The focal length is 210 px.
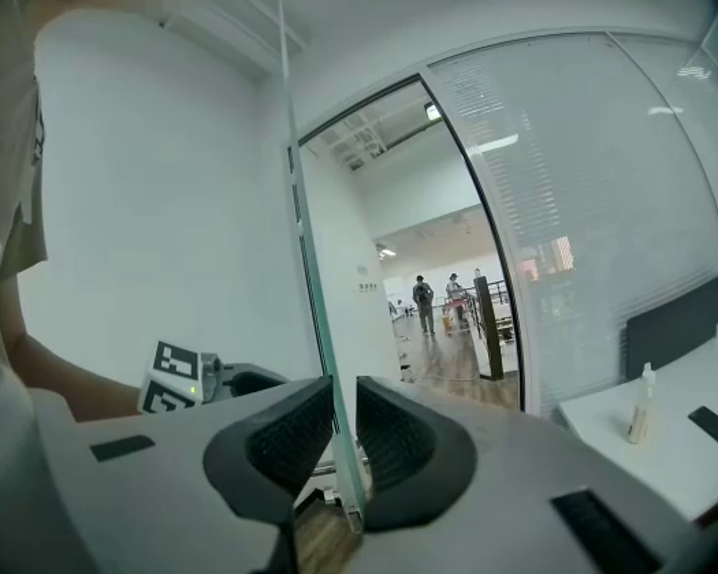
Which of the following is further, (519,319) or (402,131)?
(402,131)

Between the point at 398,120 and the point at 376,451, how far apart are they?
3.121 meters

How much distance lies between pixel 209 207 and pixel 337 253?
1249 mm

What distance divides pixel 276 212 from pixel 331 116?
25.36 inches

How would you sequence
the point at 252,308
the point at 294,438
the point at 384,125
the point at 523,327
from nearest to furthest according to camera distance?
1. the point at 294,438
2. the point at 523,327
3. the point at 252,308
4. the point at 384,125

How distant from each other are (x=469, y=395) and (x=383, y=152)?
10.968 feet

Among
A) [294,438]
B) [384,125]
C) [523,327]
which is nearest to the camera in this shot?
[294,438]

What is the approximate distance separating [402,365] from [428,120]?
3533 mm

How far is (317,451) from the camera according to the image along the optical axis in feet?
0.294

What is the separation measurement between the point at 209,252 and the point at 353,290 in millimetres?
1457

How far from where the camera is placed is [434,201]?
2.402m

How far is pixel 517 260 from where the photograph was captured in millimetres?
628

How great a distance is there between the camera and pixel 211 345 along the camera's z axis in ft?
2.639

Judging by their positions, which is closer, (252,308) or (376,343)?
(252,308)

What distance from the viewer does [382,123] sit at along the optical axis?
86.17 inches

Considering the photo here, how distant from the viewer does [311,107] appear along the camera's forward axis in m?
0.995

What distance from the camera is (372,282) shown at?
2625 mm

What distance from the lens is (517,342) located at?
2.110 ft

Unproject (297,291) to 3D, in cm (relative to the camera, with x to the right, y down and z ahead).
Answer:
(-32.3, 2.7, 105.3)

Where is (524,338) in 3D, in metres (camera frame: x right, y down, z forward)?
(0.578, 0.184, 0.618)

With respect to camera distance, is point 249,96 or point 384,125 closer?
point 249,96

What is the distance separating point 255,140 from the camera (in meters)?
1.199

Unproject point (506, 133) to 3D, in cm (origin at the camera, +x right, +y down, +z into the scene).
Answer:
(60.1, -59.4, 60.5)
